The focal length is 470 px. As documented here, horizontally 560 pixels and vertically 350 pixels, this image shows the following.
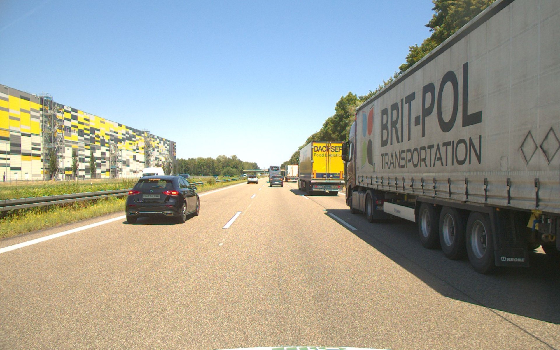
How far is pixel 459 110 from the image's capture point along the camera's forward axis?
827 cm

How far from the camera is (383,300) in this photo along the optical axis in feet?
19.3

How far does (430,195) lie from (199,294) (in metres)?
5.79

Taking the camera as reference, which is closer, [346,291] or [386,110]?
[346,291]

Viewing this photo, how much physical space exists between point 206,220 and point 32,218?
522cm

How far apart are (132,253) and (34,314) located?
3957mm

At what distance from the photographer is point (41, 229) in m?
12.9

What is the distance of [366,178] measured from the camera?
53.5ft

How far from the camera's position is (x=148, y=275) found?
7111 millimetres

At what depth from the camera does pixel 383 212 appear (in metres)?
14.1

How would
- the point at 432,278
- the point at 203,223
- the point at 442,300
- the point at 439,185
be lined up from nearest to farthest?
1. the point at 442,300
2. the point at 432,278
3. the point at 439,185
4. the point at 203,223

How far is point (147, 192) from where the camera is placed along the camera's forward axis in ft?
40.9

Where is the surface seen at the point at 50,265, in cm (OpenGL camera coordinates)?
(-387, -148, -780)

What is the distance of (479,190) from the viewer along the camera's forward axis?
296 inches

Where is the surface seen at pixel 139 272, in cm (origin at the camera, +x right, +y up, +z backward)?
(-229, -151, -744)

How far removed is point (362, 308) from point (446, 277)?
2.28m

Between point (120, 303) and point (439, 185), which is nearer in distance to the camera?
point (120, 303)

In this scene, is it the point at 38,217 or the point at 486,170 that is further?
the point at 38,217

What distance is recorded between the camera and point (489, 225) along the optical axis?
7.39 m

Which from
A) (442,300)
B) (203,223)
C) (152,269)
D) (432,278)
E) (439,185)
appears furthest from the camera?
(203,223)

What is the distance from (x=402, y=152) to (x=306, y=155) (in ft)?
97.9

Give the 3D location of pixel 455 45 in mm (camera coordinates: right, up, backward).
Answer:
(3073, 2184, -8482)

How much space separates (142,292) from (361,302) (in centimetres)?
281
